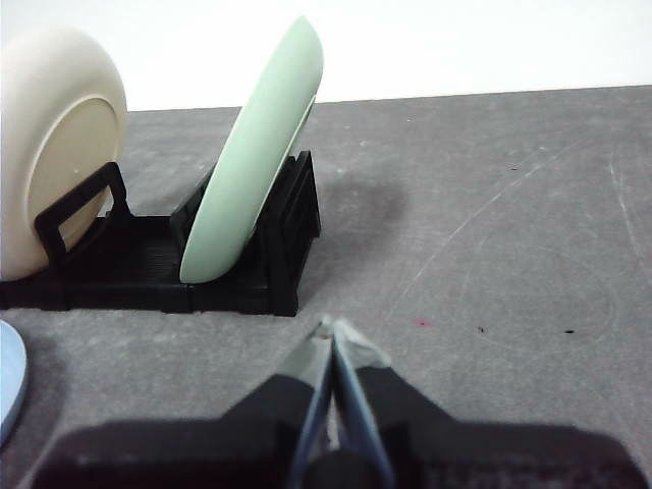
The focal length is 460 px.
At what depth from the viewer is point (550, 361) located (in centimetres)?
26.7

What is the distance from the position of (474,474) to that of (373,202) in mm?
402

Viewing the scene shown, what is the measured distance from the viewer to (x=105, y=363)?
300mm

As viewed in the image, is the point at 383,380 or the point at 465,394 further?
the point at 465,394

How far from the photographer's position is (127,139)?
68.2 centimetres

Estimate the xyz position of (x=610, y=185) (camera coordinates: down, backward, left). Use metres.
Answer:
(-0.053, -0.429, -0.257)

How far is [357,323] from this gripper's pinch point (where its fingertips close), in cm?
18.8

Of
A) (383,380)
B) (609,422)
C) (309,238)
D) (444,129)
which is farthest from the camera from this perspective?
(444,129)

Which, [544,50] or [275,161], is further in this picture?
[544,50]

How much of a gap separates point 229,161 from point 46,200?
0.174m

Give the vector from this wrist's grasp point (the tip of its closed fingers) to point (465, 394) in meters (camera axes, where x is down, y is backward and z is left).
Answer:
(0.054, -0.130, -0.071)

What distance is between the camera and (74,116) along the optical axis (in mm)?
315

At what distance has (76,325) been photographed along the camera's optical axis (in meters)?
0.336

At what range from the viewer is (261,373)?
28.1cm

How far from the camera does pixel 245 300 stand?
32.2cm

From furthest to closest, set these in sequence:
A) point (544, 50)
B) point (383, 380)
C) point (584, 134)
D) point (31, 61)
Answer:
point (544, 50)
point (584, 134)
point (31, 61)
point (383, 380)

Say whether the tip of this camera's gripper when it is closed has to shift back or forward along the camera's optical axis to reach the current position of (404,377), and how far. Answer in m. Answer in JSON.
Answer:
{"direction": "forward", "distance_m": 0.144}

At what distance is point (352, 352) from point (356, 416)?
0.018 meters

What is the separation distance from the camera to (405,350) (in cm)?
28.4

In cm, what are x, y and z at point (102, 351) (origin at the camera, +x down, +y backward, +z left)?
(7.3, -30.9, 15.5)

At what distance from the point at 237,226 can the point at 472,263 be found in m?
0.187

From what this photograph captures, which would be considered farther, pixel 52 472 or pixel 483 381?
pixel 483 381

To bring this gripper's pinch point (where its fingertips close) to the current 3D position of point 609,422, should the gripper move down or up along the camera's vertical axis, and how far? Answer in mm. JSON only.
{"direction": "down", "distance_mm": 61}

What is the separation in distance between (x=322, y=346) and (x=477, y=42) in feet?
2.209

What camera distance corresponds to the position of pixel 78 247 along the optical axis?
0.369 meters

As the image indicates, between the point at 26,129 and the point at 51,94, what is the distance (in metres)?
0.028

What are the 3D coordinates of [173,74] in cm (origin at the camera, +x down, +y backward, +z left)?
(-28.1, -76.9, 26.7)
